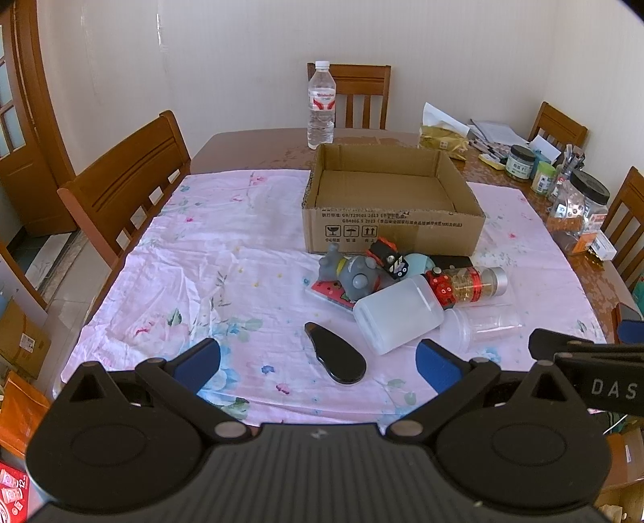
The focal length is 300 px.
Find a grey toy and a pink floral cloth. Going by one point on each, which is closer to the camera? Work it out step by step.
Grey toy: at (356, 273), depth ≈ 33.0 cm
Pink floral cloth: at (222, 266), depth ≈ 40.0 cm
Compare the depths: 33.0 < 40.0
Closer: grey toy
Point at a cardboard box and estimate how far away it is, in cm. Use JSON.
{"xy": [410, 196], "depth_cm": 50.5}
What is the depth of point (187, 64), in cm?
111.4
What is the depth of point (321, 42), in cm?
107.7
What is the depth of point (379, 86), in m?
1.18
